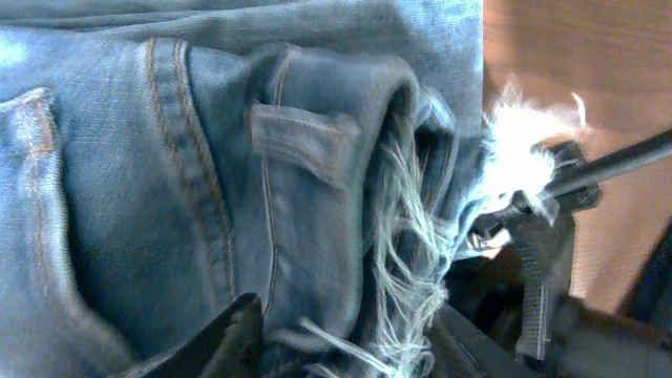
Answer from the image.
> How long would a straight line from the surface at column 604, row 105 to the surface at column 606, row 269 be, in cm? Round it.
16 centimeters
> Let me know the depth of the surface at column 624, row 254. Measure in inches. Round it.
12 inches
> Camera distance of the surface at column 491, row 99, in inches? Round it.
8 inches
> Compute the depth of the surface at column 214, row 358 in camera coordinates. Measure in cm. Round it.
6 centimeters
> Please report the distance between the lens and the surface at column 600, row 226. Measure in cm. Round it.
29 centimeters
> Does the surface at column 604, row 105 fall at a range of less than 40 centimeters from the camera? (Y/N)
Y
